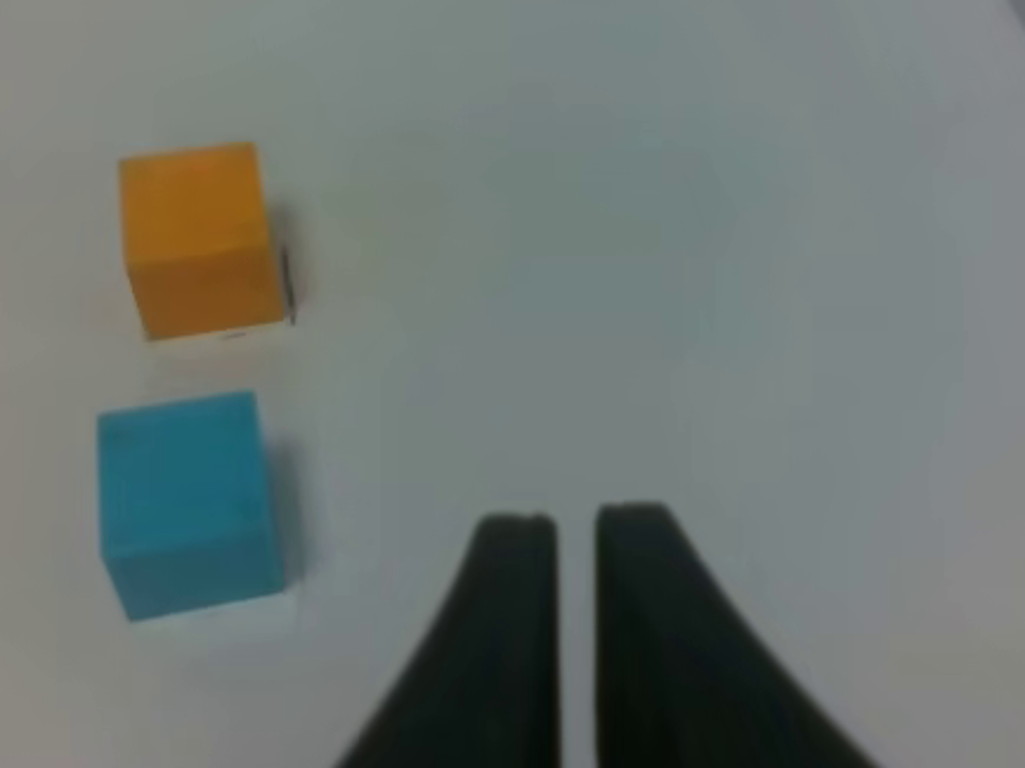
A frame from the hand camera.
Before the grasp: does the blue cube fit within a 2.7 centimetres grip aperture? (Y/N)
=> N
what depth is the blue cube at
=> 36 centimetres
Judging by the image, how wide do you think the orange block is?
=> 4 centimetres
